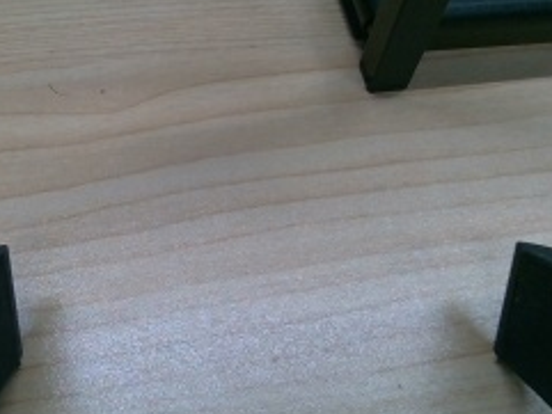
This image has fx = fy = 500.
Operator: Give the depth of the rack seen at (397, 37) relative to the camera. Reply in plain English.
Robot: From where the picture was taken, the rack seen at (397, 37) is about 9.1 centimeters away.
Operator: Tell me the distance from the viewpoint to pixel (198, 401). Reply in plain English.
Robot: Seen from the camera, pixel (198, 401) lies at a depth of 7.1 centimeters.
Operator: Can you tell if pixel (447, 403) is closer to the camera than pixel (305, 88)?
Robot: Yep.
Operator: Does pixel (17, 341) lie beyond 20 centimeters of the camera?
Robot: Nope.
